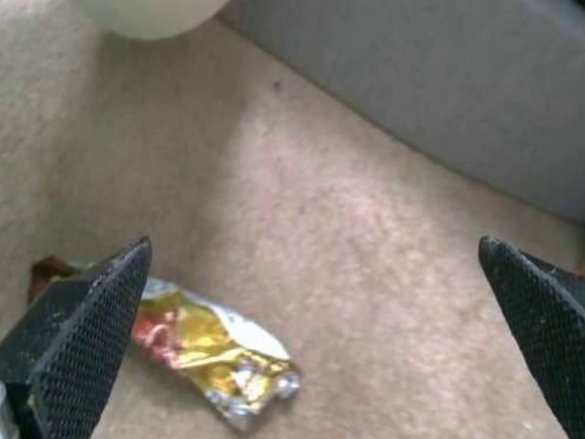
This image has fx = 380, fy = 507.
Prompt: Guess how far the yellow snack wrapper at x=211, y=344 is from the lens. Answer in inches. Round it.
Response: 11

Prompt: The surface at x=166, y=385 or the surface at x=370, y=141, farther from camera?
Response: surface at x=370, y=141

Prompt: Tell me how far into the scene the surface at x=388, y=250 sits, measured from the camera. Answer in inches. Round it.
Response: 17

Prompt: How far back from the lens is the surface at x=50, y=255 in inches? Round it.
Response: 11

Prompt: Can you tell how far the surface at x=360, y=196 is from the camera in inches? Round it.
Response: 18

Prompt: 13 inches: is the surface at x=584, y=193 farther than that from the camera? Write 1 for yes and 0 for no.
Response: 1

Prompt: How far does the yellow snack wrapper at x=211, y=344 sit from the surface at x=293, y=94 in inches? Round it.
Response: 11

